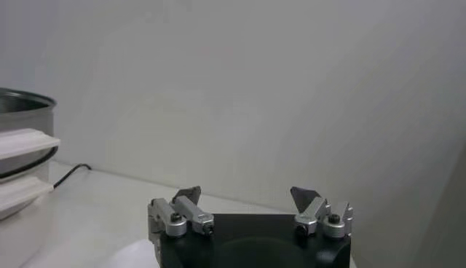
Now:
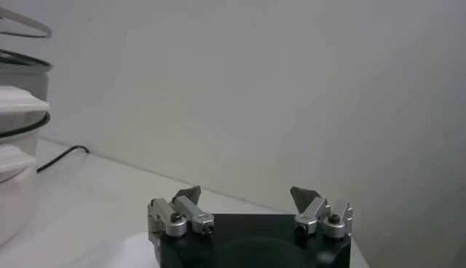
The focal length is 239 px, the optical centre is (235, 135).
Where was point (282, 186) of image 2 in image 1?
[270, 185]
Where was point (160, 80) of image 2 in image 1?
[151, 98]
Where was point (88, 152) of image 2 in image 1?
[90, 169]
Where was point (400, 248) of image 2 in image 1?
[380, 231]
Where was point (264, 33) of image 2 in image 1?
[241, 48]
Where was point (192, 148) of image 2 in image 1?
[186, 158]
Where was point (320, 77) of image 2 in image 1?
[294, 84]
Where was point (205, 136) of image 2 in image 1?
[197, 146]
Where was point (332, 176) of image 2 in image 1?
[314, 172]
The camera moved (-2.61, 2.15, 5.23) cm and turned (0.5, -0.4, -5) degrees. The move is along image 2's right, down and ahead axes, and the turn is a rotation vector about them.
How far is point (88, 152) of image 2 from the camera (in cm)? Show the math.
Match in image 1: (90, 169)
Lens distortion: small
With the camera's turn undone = (90, 169) rotated by (-0.5, 0.4, 5) degrees = (90, 158)
Disparity in y = 158 - 152 = 6 px, too small to triangulate
Depth by eye ≈ 60.4 cm
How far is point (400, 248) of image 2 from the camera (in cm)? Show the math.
Match in image 1: (380, 231)
Lens distortion: small
With the camera's turn undone = (380, 231) rotated by (-0.5, 0.4, 5) degrees = (374, 246)
Disparity in x = 374 - 400 = -26 px
Pixels from centre = 374 - 235 = 139 px
Depth = (focal length × move right - pixels from centre × move ahead) / disparity = (239 × (-2.61) - 139 × 5.23) / (-26) = (-623.79 - 726.97) / (-26) = -1350.76 / (-26) = 52.0 cm
